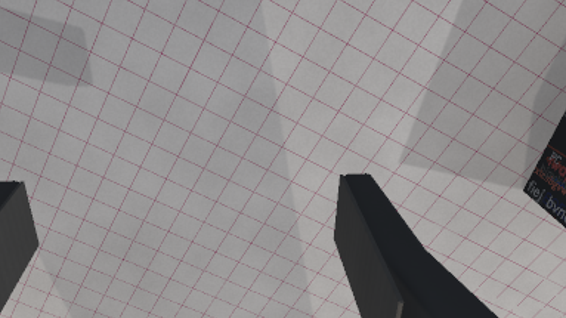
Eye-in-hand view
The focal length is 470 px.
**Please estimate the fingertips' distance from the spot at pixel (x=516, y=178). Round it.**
13 centimeters.

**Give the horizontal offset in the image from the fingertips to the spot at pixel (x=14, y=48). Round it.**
Left 6 centimeters.

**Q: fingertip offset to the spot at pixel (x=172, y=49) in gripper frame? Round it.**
Left 1 centimeter, then up 2 centimeters, then forward 6 centimeters.

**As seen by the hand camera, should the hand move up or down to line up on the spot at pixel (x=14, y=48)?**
Up.

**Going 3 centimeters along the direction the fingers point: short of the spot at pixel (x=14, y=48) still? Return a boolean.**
True

